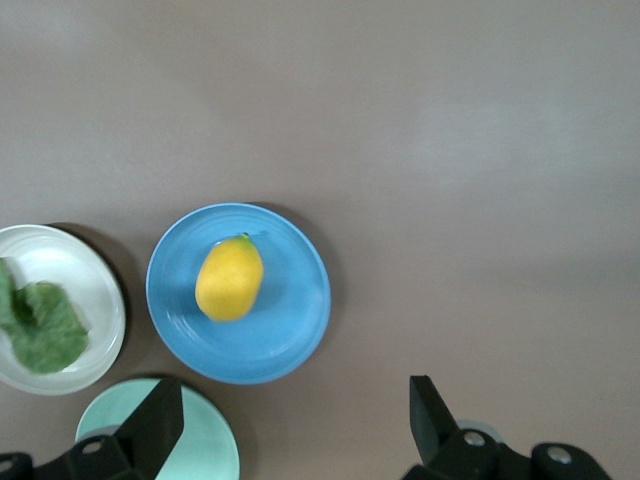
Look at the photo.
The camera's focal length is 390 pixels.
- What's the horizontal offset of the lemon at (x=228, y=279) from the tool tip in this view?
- It comes to 7.5 centimeters to the left.
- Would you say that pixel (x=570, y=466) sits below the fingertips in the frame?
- Yes.
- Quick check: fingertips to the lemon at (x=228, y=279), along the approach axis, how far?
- 20.1 centimeters or so.
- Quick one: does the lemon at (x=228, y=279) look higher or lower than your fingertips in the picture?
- In the picture, the lemon at (x=228, y=279) appears higher than the fingertips.
